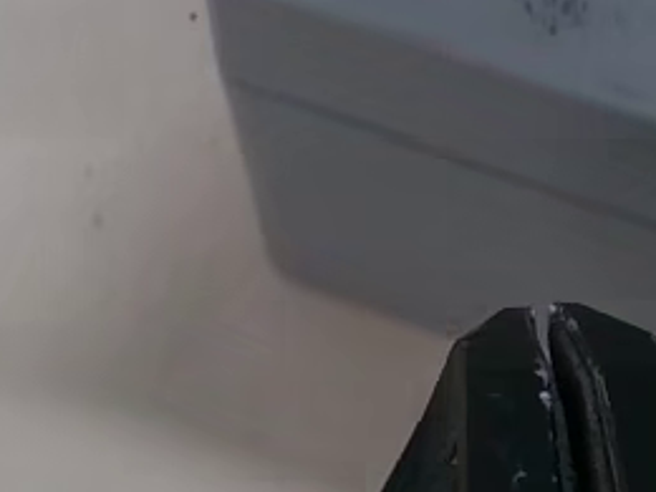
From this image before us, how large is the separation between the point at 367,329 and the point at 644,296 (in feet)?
0.145

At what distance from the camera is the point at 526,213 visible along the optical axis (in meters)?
0.111

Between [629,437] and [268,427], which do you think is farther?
[268,427]

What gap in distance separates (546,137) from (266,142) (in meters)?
0.037

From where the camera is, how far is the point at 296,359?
142 mm

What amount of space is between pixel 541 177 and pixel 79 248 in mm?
79

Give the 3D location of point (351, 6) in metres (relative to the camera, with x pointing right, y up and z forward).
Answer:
(0.003, 0.024, 0.101)

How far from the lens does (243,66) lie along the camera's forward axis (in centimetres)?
11.3

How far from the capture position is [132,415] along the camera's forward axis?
0.460 feet

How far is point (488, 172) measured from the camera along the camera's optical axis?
10.8 cm

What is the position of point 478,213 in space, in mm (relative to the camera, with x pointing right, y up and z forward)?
(18, 4, 115)

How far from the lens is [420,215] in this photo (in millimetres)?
120

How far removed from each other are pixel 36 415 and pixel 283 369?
0.112 feet

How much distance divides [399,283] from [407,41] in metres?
0.044

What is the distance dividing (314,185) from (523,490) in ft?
0.218

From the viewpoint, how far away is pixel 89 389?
143 millimetres

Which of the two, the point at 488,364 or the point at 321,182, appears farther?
the point at 321,182

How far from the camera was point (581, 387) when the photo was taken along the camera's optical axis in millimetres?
77

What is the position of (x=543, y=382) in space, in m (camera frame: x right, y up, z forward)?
(0.017, -0.011, 0.078)

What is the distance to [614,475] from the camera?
0.065 metres

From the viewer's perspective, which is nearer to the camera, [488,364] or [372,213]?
[488,364]
